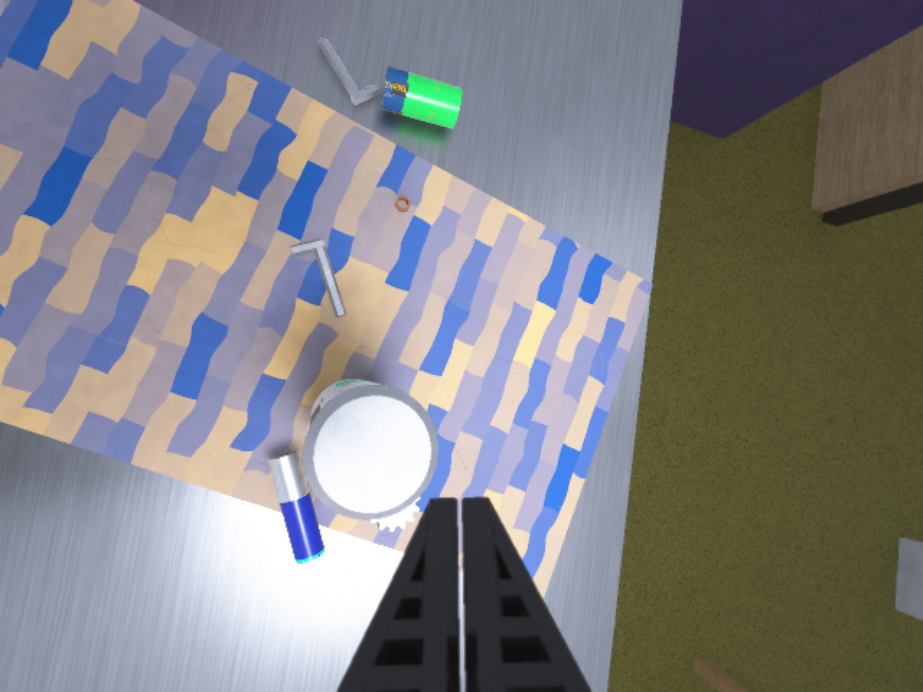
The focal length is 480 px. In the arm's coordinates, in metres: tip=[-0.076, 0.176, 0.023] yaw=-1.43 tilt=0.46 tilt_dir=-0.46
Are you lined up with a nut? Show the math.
Nut: pixel (404, 199)
Spot straight below the gripper: (394, 457)
Error right in the picture: about 0.027 m
Error up in the picture: about 0.150 m
Picture right, in the arm's axes = (cos(yaw), sin(yaw)) = (cos(-1.43), sin(-1.43)) = (0.140, -0.990)
Picture up, in the arm's axes = (-sin(yaw), cos(yaw)) = (0.990, 0.140)
Move = error right * picture right + error up * picture up = 0.027 * (0.140, -0.990) + 0.150 * (0.990, 0.140) = (0.152, -0.006) m
New position = tip + move = (-0.076, 0.176) + (0.152, -0.006) = (0.076, 0.170) m
Distance to move = sqrt(0.152^2 + (-0.006)^2) = 0.152 m
Lined up (within 0.02 m)? 0.152 >= 0.02, so no
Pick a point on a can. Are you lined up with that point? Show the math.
Can: pixel (368, 449)
Spot straight below the gripper: (394, 457)
Error right in the picture: about -0.011 m
Error up in the picture: about 0.004 m
Picture right, in the arm's axes = (cos(yaw), sin(yaw)) = (cos(-1.43), sin(-1.43)) = (0.140, -0.990)
Picture up, in the arm's axes = (-sin(yaw), cos(yaw)) = (0.990, 0.140)
Move = error right * picture right + error up * picture up = -0.011 * (0.140, -0.990) + 0.004 * (0.990, 0.140) = (0.002, 0.011) m
New position = tip + move = (-0.076, 0.176) + (0.002, 0.011) = (-0.074, 0.187) m
Distance to move = sqrt(0.002^2 + 0.011^2) = 0.011 m
Lined up (within 0.02 m)? 0.011 < 0.02, so yes
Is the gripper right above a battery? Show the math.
Battery: pixel (296, 506)
Spot straight below the gripper: (394, 457)
Error right in the picture: about -0.042 m
Error up in the picture: about -0.047 m
Picture right, in the arm's axes = (cos(yaw), sin(yaw)) = (cos(-1.43), sin(-1.43)) = (0.140, -0.990)
Picture up, in the arm's axes = (-sin(yaw), cos(yaw)) = (0.990, 0.140)
Move = error right * picture right + error up * picture up = -0.042 * (0.140, -0.990) + (-0.047) * (0.990, 0.140) = (-0.052, 0.035) m
New position = tip + move = (-0.076, 0.176) + (-0.052, 0.035) = (-0.128, 0.211) m
Distance to move = sqrt((-0.052)^2 + 0.035^2) = 0.063 m
Lined up (within 0.02 m)? 0.063 >= 0.02, so no
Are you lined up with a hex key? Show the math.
Hex key: pixel (325, 271)
Spot straight below the gripper: (394, 457)
Error right in the picture: about -0.025 m
Error up in the picture: about 0.097 m
Picture right, in the arm's axes = (cos(yaw), sin(yaw)) = (cos(-1.43), sin(-1.43)) = (0.140, -0.990)
Picture up, in the arm's axes = (-sin(yaw), cos(yaw)) = (0.990, 0.140)
Move = error right * picture right + error up * picture up = -0.025 * (0.140, -0.990) + 0.097 * (0.990, 0.140) = (0.093, 0.038) m
New position = tip + move = (-0.076, 0.176) + (0.093, 0.038) = (0.017, 0.214) m
Distance to move = sqrt(0.093^2 + 0.038^2) = 0.100 m
Lined up (within 0.02 m)? 0.100 >= 0.02, so no
